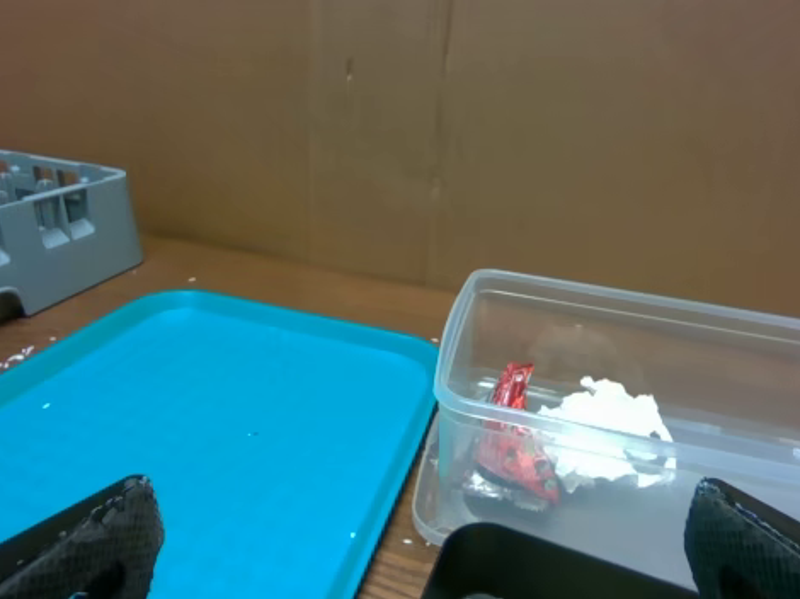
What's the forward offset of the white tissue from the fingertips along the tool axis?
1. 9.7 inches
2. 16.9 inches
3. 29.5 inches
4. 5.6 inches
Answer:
1.
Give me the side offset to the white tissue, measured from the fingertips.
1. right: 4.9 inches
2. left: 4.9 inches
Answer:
1.
